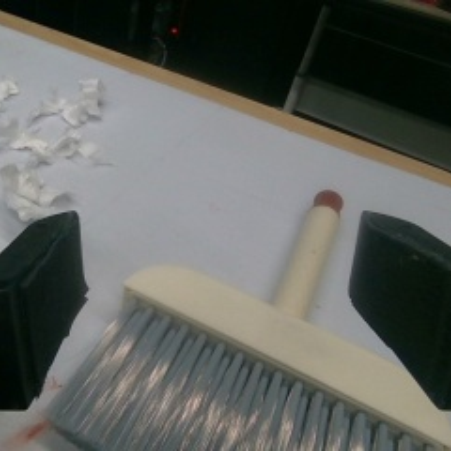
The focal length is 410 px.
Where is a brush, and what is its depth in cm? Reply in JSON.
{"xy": [209, 373], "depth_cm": 18.5}
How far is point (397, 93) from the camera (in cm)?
148.7
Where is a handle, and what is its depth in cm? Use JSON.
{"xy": [320, 226], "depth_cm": 28.6}
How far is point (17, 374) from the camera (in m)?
0.068
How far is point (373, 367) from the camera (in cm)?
19.0
